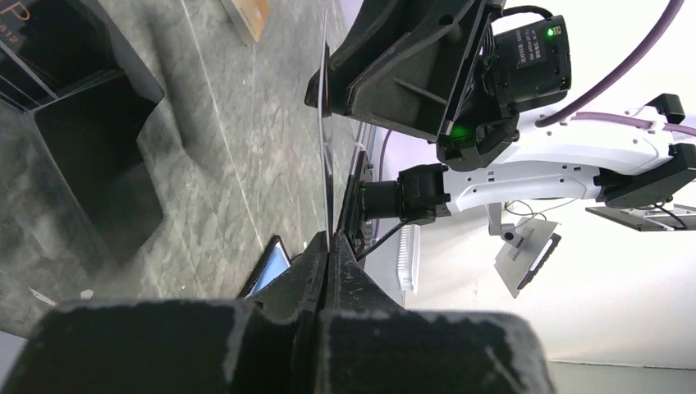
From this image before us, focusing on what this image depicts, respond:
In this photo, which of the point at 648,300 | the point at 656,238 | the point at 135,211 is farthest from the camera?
the point at 648,300

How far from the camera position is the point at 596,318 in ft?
5.908

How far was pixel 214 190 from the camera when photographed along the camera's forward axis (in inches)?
9.94

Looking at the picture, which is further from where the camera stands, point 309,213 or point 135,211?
point 309,213

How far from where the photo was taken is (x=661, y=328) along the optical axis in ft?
5.766

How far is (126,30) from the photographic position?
0.629 ft

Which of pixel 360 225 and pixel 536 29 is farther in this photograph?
pixel 360 225

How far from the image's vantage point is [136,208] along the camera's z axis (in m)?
0.189

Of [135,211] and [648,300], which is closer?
[135,211]

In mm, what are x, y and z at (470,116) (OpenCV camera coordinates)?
(110, -74, 314)

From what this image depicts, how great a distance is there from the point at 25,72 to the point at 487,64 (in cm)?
27.7

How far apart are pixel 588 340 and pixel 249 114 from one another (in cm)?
243.1

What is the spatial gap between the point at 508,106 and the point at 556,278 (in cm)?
155.4

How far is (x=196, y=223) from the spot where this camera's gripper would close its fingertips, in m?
0.125

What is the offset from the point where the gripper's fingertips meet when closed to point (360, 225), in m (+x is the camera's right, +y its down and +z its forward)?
(0.028, 0.024, 0.413)

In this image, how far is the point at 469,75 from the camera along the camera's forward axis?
0.729ft

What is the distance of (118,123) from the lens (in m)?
0.177

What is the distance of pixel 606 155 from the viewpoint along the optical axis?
37.0 cm

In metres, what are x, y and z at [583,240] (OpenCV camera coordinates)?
(0.893, 0.154, 1.323)

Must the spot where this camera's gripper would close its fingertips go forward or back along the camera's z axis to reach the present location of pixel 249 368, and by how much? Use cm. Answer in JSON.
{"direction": "back", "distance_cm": 11.2}

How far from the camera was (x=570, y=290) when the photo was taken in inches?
63.61

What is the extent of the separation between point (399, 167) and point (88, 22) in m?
0.780

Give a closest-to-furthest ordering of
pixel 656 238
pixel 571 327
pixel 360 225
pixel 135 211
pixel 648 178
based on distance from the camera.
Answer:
pixel 135 211
pixel 648 178
pixel 360 225
pixel 656 238
pixel 571 327

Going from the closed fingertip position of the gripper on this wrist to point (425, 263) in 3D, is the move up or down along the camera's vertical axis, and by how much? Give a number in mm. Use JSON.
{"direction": "down", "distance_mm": 276}

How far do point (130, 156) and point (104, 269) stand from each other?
6.0 centimetres

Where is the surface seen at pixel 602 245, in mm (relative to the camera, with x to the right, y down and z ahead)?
(969, 174, 1329)

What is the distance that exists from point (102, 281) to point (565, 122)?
0.404 meters
